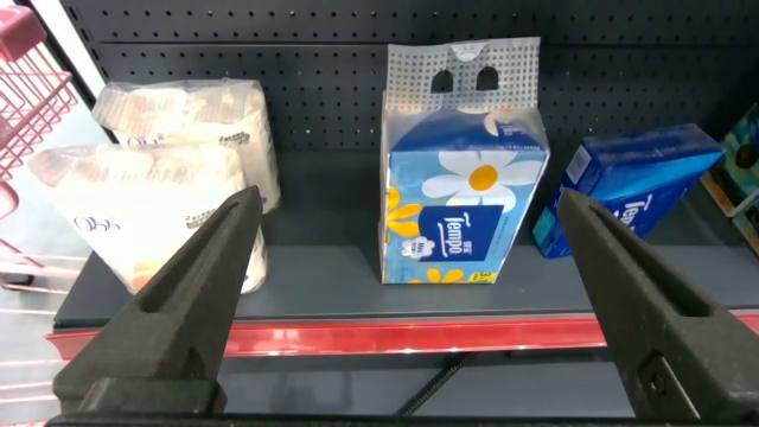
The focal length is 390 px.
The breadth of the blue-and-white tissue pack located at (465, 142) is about 13.7 centimeters.
